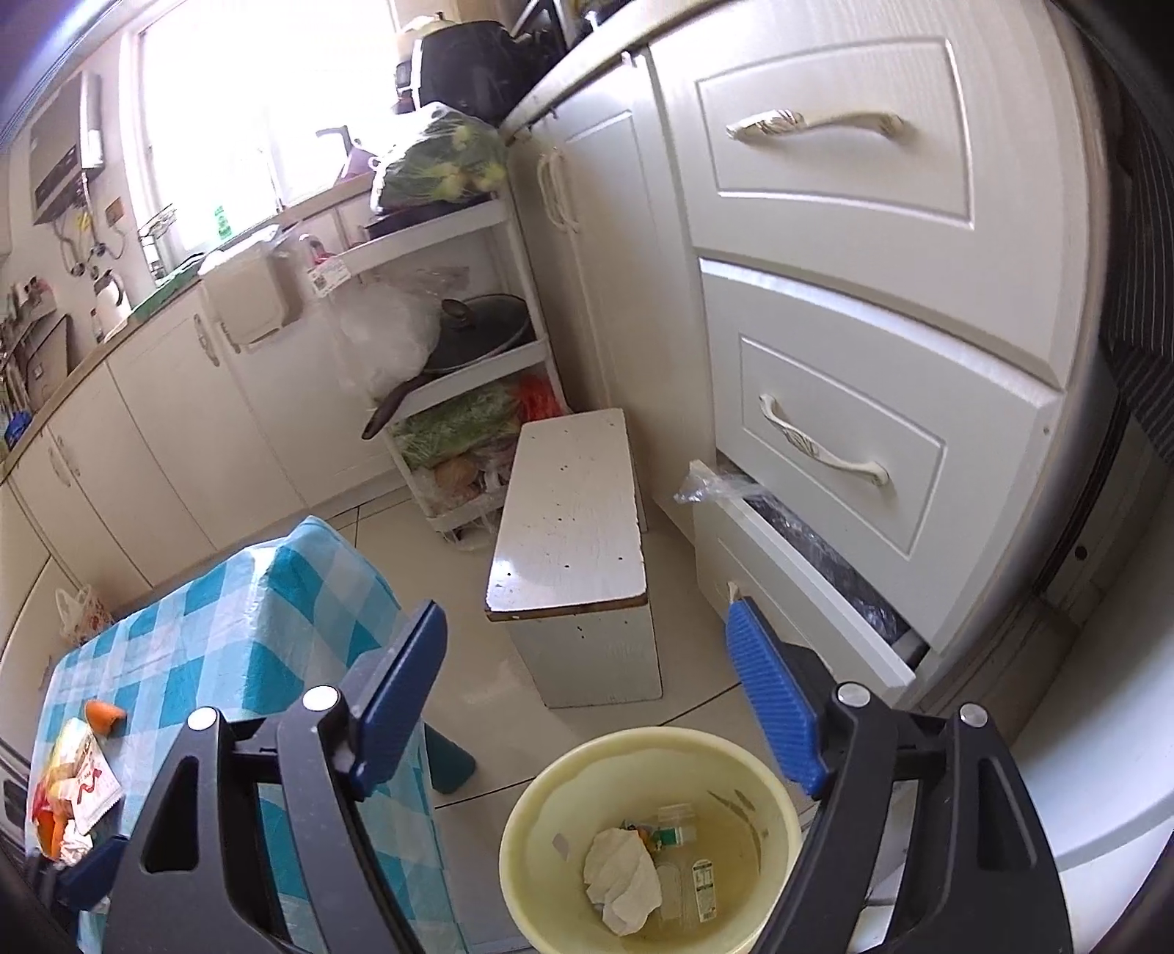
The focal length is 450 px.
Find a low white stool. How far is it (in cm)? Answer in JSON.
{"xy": [569, 584], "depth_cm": 45.6}
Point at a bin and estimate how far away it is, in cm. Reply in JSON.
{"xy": [613, 780], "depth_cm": 34.7}
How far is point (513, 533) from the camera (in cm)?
53.3
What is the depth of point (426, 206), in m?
0.593
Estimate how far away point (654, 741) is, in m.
0.321
